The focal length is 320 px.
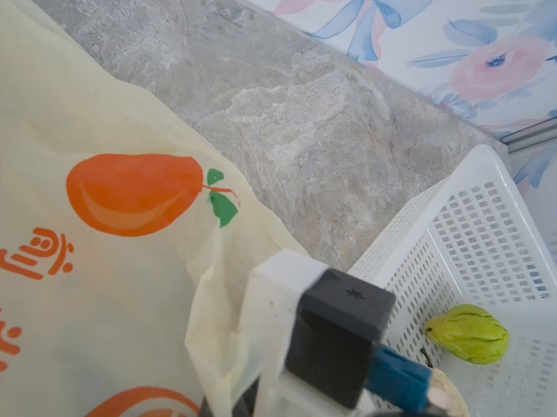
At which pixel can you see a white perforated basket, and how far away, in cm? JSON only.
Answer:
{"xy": [488, 234], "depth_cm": 48.3}

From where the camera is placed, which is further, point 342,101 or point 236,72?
point 342,101

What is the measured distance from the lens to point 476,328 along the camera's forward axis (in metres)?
0.433

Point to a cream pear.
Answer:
(450,396)

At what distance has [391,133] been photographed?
49.9 cm

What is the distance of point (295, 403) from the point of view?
10.6 centimetres

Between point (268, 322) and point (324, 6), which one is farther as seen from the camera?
point (324, 6)

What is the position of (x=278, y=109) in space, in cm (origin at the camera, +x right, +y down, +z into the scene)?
(-0.4, -10.6, 37.5)

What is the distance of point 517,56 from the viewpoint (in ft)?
1.764

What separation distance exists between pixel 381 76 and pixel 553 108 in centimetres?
35.5

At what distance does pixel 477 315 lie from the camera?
44.7 centimetres

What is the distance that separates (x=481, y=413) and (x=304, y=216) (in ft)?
0.973

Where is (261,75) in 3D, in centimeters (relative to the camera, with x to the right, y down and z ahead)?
(-2.3, -14.4, 37.1)

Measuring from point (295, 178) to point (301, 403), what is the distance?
28.0 centimetres

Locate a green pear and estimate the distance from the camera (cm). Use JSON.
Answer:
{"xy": [469, 332], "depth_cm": 43.2}

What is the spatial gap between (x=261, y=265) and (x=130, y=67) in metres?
0.255

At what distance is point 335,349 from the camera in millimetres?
96

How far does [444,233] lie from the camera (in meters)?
0.502

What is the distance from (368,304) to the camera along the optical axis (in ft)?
0.341

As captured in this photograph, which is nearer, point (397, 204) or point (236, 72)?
point (236, 72)
